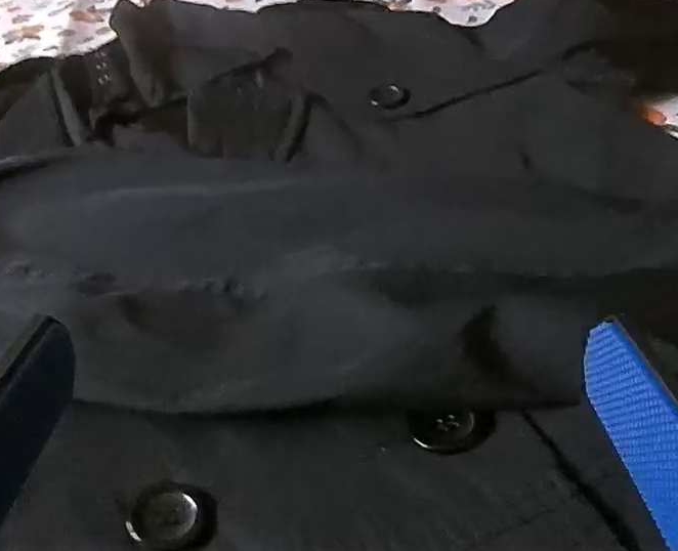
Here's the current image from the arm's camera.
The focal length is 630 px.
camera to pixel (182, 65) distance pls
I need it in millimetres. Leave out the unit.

438

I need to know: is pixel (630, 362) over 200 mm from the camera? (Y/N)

N.

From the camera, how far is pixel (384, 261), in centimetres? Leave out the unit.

23.7

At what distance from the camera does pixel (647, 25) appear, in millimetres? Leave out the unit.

390

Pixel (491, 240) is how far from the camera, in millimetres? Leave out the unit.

242

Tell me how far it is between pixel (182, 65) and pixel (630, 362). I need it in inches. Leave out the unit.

16.2

